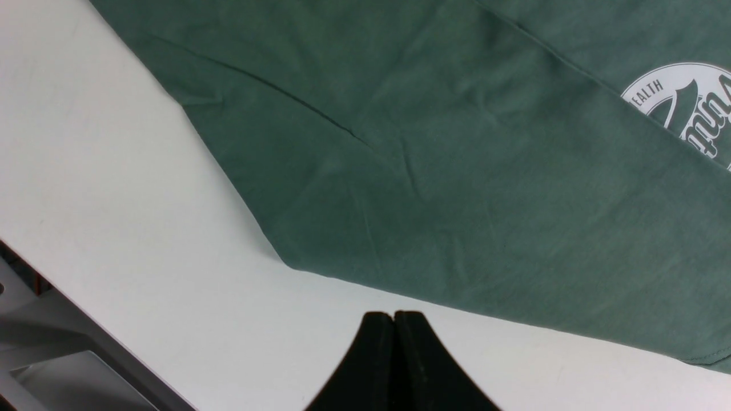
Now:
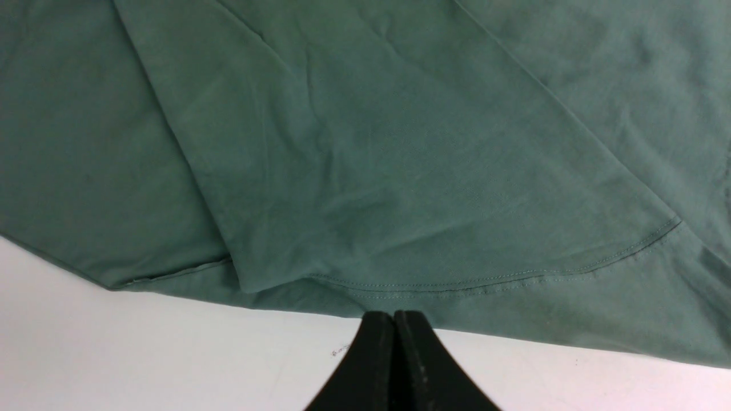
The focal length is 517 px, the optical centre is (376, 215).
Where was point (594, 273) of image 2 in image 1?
out of view
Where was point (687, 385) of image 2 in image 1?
out of view
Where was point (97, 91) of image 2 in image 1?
out of view
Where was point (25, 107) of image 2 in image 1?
out of view
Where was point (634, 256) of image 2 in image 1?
out of view
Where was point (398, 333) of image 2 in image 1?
on the gripper
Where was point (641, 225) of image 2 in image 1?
out of view
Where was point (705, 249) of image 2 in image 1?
out of view
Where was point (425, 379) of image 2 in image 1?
on the gripper
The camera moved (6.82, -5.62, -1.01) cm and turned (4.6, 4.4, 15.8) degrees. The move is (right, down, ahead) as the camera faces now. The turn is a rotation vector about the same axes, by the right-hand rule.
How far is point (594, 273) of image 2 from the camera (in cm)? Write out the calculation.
Same point in image 1: out of view, so can't triangulate
Depth by eye: about 29.6 cm
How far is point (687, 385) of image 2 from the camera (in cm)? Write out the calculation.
Same point in image 1: out of view, so can't triangulate
Depth by eye: about 28.6 cm
